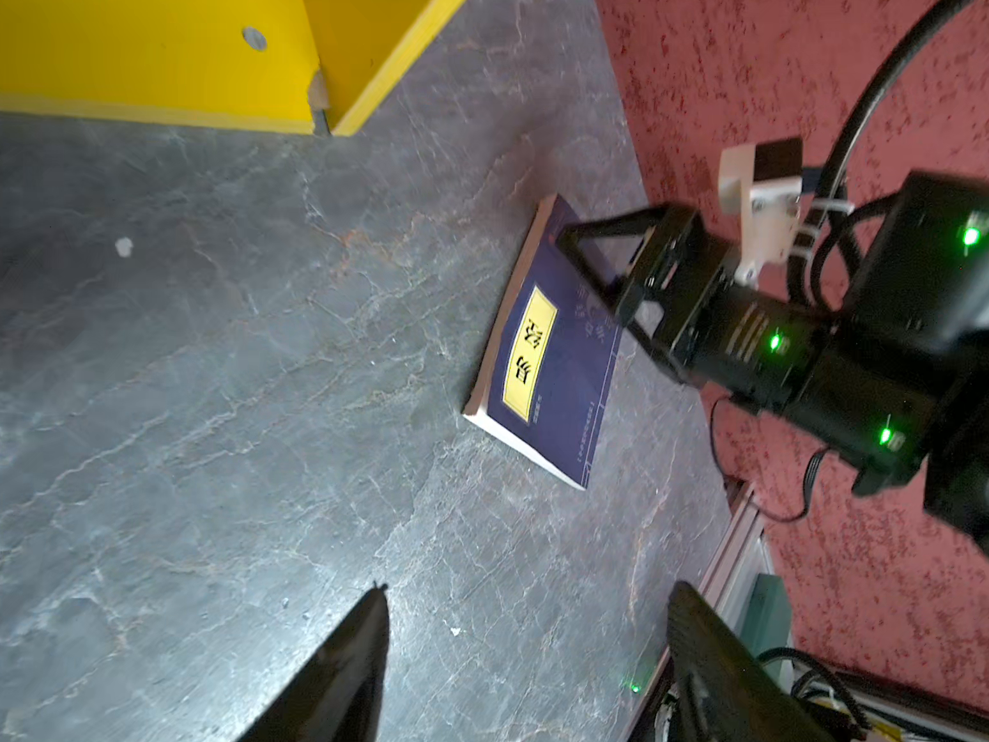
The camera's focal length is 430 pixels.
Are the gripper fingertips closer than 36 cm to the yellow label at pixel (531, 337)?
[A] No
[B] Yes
[B] Yes
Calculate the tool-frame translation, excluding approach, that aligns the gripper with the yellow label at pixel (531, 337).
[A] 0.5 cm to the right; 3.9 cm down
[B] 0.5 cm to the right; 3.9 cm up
[A] 0.5 cm to the right; 3.9 cm down
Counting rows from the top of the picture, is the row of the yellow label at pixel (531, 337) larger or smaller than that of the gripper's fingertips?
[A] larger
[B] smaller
[B] smaller
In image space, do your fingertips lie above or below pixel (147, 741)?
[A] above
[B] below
[A] above
